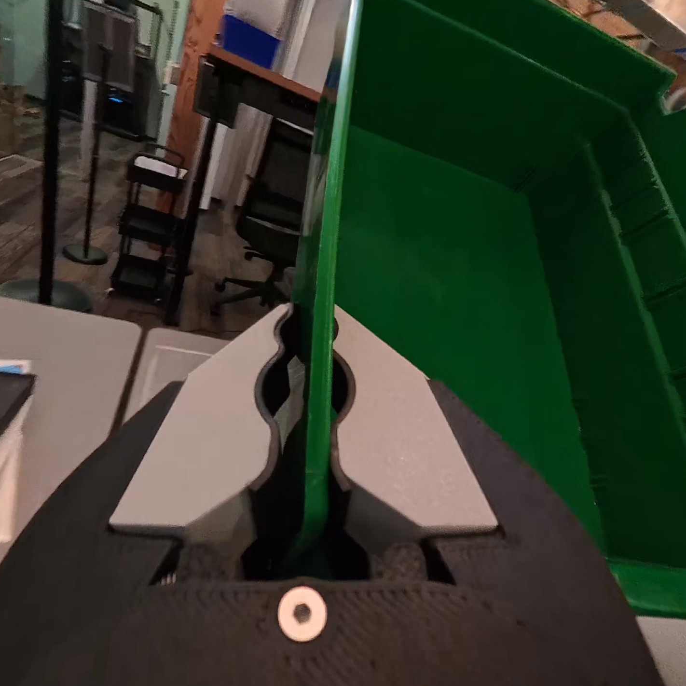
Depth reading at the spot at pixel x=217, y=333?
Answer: 207 cm
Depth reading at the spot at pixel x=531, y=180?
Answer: 32 cm
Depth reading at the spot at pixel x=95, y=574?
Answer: 5 cm
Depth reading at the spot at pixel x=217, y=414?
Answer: 8 cm
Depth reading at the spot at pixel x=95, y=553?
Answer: 6 cm
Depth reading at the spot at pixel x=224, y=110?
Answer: 217 cm
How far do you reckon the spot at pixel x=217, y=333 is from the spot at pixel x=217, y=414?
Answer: 211 cm
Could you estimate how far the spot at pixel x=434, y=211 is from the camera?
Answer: 28 cm
